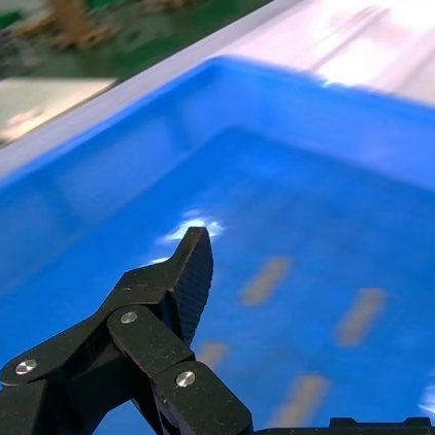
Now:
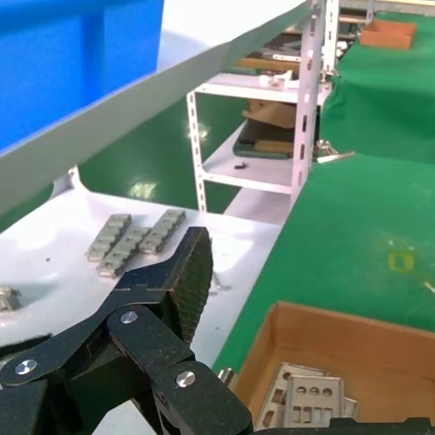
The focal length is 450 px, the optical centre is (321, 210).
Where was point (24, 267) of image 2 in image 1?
hidden
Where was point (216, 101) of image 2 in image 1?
hidden
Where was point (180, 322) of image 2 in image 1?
on the gripper
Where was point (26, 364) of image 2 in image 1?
on the gripper
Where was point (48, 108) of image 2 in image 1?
out of view
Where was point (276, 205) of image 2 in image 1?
out of view
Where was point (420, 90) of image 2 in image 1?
out of view
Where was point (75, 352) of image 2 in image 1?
on the gripper
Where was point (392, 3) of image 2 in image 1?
out of view
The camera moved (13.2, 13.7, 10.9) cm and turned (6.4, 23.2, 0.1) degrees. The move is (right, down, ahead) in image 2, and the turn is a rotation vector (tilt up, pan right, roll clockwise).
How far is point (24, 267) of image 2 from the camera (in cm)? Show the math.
Same point in image 1: hidden, so can't triangulate
Depth: about 67.7 cm
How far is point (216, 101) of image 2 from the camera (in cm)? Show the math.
Same point in image 1: hidden, so can't triangulate
Depth: about 286.4 cm
